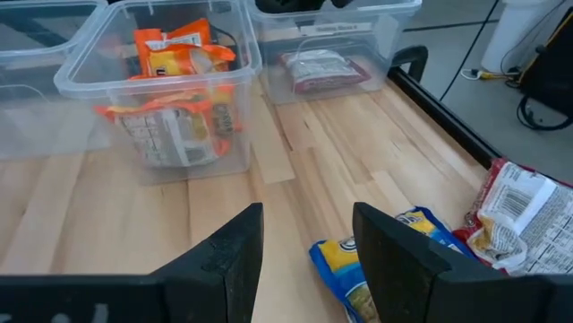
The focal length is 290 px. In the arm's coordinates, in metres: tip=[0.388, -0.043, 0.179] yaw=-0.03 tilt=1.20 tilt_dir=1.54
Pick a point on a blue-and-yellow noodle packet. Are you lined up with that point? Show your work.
Blue-and-yellow noodle packet: at (333, 254)
Spot straight below the gripper: below the image
Error right in the image: about 0.035 m
Error up in the image: about 0.073 m
Image right, in the arm's axes = (cos(yaw), sin(yaw)) = (cos(-0.03), sin(-0.03)) = (1.000, -0.030)
Image up, in the arm's axes = (-sin(yaw), cos(yaw)) = (0.030, 1.000)
Move = error right * image right + error up * image up = 0.035 * (1.000, -0.030) + 0.073 * (0.030, 1.000) = (0.037, 0.072) m
New position = tip + move = (0.388, -0.043) + (0.037, 0.072) = (0.425, 0.029) m
Distance to move = sqrt(0.037^2 + 0.072^2) = 0.081 m
Lined up (within 0.02 m)? 0.081 >= 0.02, so no
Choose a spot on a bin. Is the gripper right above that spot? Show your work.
Bin: at (182, 151)
Spot straight below the gripper: below the image
Error right in the image: about -0.126 m
Error up in the image: about 0.182 m
Image right, in the arm's axes = (cos(yaw), sin(yaw)) = (cos(-0.03), sin(-0.03)) = (1.000, -0.030)
Image up, in the arm's axes = (-sin(yaw), cos(yaw)) = (0.030, 1.000)
Move = error right * image right + error up * image up = -0.126 * (1.000, -0.030) + 0.182 * (0.030, 1.000) = (-0.121, 0.186) m
New position = tip + move = (0.388, -0.043) + (-0.121, 0.186) = (0.267, 0.143) m
Distance to move = sqrt((-0.121)^2 + 0.186^2) = 0.222 m
Lined up (within 0.02 m)? 0.222 >= 0.02, so no
